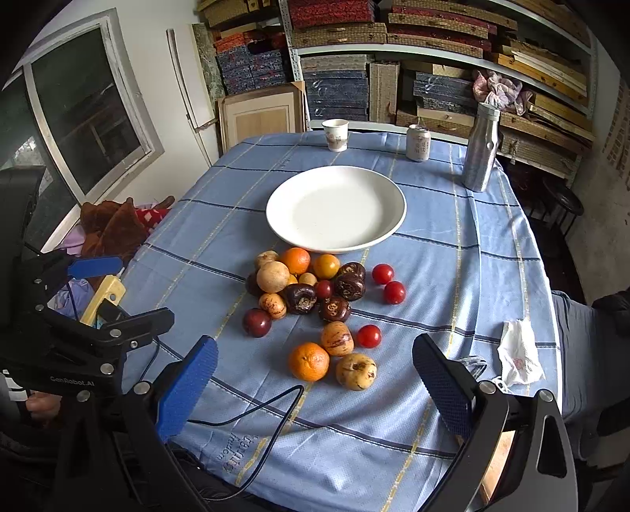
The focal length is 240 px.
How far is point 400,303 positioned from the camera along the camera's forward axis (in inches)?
12.87

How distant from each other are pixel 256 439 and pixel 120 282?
419 mm

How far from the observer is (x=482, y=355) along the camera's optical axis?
0.256m

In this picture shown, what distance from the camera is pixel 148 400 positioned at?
0.062 metres

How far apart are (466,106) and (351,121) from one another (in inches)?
28.58

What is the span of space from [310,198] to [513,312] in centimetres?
43.5

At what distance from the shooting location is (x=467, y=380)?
7.2cm

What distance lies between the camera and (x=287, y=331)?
32.5 cm

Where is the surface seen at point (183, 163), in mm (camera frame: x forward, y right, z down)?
(1325, -884, -697)

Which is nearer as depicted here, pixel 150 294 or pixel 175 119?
pixel 150 294

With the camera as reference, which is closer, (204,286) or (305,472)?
(305,472)

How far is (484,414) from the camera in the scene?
0.053m

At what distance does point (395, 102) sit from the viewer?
114.0 cm

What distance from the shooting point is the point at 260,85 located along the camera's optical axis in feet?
4.204

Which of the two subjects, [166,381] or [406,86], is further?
[406,86]

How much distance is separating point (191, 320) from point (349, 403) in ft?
0.896

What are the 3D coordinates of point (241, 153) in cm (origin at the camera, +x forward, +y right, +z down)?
(70.8, -24.7, -37.9)
